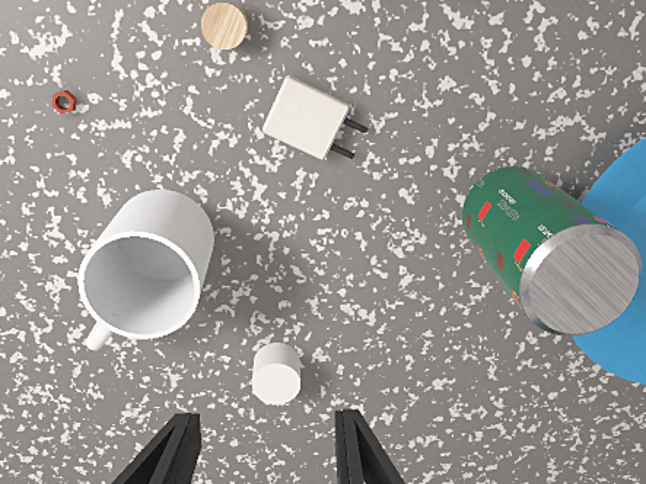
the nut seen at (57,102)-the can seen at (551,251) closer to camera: The can.
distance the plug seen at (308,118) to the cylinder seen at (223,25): 7.6 centimetres.
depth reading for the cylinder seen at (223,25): 35.8 centimetres.
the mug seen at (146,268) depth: 43.1 centimetres.
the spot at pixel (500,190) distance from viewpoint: 38.8 centimetres.
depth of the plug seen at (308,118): 38.8 centimetres.
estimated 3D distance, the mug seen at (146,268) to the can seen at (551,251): 26.9 centimetres.
